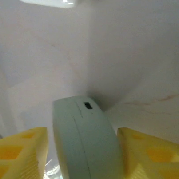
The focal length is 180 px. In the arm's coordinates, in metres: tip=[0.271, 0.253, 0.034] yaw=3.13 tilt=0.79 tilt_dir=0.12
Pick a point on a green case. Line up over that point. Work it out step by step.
Green case: pixel (87, 144)
Spot straight below the gripper: (107, 114)
Error right in the image ≈ 0.012 m (measured in the arm's xy plane; from this camera angle, the point appears left of the landing spot)
Error up in the image ≈ 0.013 m (measured in the arm's xy plane; from this camera angle, the point appears below the landing spot)
Image right, in the arm's axes = (cos(yaw), sin(yaw)) = (cos(3.13), sin(3.13)) = (-1.000, 0.012)
Image up, in the arm's axes = (-sin(yaw), cos(yaw)) = (-0.012, -1.000)
Move = error right × image right + error up × image up = 0.012 × (-1.000, 0.012) + 0.013 × (-0.012, -1.000) = (-0.012, -0.013) m
Target = tip + move = (0.271, 0.253) + (-0.012, -0.013) = (0.259, 0.240) m
Distance to move = √((-0.012)² + (-0.013)²) = 0.018 m
Lined up before the move (within 0.02 m)? 0.018 < 0.02, so yes
